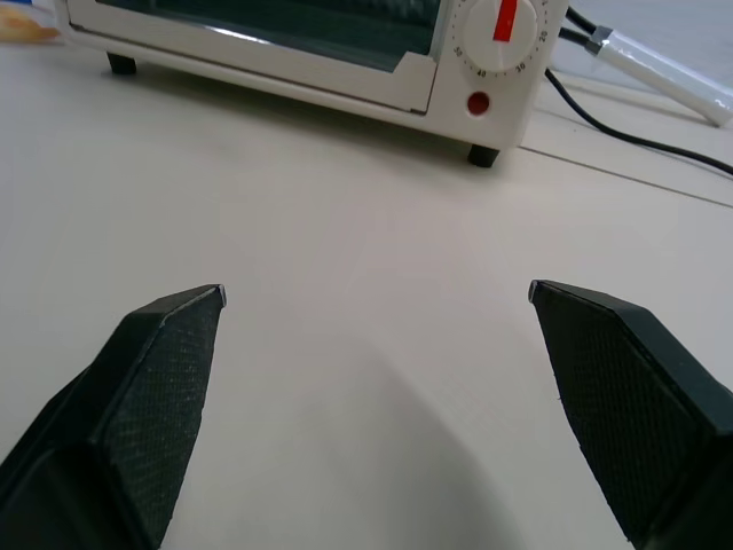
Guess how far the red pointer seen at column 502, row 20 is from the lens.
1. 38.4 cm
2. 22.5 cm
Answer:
2. 22.5 cm
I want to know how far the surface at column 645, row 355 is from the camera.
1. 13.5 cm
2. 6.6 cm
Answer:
2. 6.6 cm
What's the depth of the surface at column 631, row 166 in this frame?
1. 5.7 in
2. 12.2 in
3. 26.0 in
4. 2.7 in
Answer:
2. 12.2 in
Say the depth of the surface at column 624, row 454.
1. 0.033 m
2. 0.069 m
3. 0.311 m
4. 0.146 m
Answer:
2. 0.069 m
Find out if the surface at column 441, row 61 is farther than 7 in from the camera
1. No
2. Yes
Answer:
2. Yes
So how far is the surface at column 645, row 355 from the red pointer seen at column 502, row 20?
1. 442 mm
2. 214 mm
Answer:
2. 214 mm
